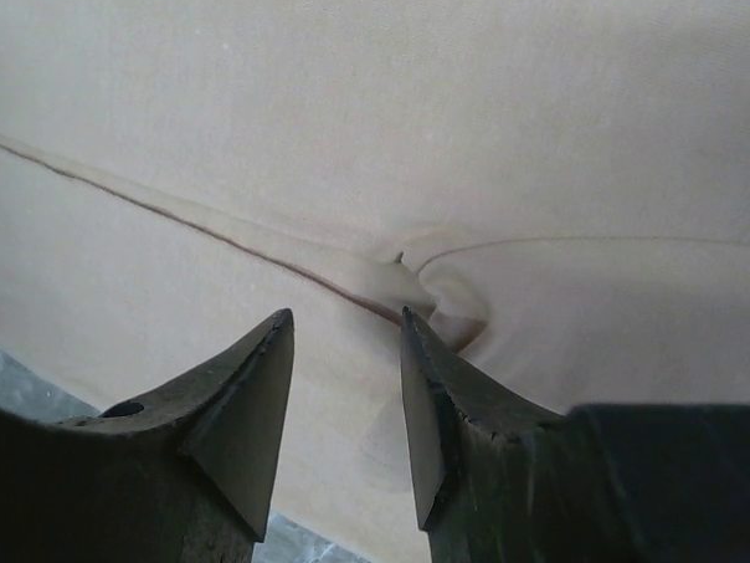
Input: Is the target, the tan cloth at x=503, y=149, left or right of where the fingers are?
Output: Right
